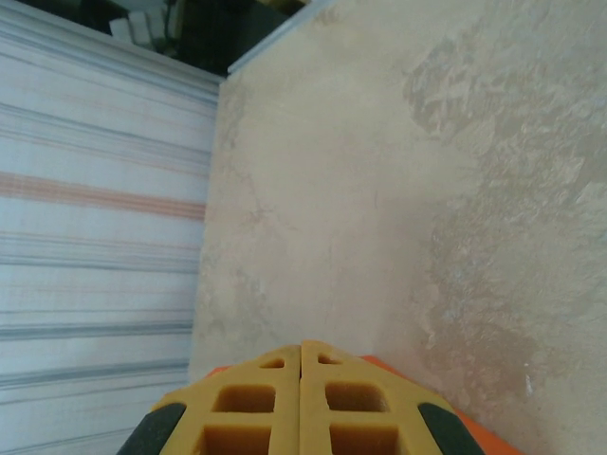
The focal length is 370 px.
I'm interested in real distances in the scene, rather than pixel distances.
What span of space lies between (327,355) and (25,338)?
670 millimetres

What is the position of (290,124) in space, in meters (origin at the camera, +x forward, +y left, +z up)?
(0.483, 0.014, 0.130)

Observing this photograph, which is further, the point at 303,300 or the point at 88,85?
the point at 88,85

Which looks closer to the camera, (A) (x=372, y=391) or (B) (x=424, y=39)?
(A) (x=372, y=391)

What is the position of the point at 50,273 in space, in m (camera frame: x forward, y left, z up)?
(0.591, 0.399, -0.077)

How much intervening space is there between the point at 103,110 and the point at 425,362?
0.62 meters

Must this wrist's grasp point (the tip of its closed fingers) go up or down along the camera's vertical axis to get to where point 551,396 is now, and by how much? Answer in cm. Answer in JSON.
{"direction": "down", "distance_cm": 6.6}

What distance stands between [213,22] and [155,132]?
236.2cm

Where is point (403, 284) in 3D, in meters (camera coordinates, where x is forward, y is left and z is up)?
(0.309, -0.085, -0.049)

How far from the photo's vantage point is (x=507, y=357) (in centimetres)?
23.6

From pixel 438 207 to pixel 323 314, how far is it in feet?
0.55

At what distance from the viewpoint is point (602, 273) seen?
0.20 m

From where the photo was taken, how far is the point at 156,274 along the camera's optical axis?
0.69 meters

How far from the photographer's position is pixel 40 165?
577 mm

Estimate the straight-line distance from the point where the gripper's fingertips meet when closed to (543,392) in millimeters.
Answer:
200

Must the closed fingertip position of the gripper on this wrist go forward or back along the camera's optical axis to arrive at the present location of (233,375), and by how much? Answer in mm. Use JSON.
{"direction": "back", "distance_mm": 20}

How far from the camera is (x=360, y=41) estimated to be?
0.39 m

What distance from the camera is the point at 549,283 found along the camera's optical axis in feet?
0.73

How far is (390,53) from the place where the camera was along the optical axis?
13.85 inches

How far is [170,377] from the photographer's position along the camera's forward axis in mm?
703

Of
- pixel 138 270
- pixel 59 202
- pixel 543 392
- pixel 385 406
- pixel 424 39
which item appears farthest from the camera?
pixel 138 270

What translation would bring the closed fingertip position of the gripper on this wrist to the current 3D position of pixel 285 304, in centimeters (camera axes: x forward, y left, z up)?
(35.0, 1.9, -6.1)

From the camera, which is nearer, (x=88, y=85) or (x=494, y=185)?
(x=494, y=185)

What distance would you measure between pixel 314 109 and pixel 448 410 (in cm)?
41.8

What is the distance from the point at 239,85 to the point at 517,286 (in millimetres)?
541

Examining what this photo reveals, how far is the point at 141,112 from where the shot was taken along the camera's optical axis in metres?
0.66

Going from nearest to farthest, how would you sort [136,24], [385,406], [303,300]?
[385,406], [303,300], [136,24]
